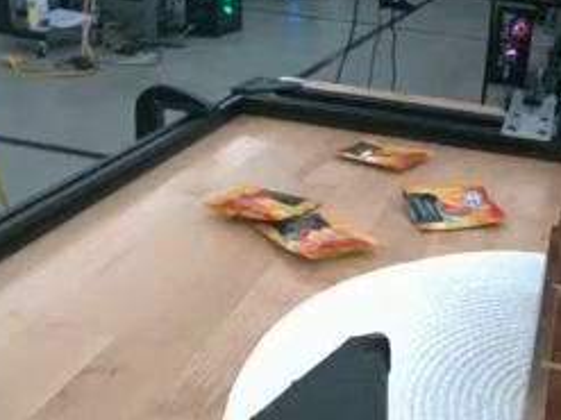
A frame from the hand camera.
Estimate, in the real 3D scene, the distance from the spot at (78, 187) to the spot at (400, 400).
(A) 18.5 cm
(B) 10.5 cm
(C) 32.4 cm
(C) 32.4 cm
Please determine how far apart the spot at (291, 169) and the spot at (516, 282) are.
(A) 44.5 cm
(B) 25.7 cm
(B) 25.7 cm
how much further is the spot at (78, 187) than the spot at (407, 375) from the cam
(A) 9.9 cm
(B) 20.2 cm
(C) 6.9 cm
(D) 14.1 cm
(B) 20.2 cm
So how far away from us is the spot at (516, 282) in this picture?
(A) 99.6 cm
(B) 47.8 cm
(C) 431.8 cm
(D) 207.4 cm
(B) 47.8 cm
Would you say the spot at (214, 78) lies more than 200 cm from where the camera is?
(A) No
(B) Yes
(B) Yes
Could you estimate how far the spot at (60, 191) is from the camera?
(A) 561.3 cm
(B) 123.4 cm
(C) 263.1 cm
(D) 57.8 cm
(D) 57.8 cm
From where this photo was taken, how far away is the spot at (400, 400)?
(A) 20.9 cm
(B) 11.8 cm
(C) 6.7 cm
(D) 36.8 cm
(D) 36.8 cm
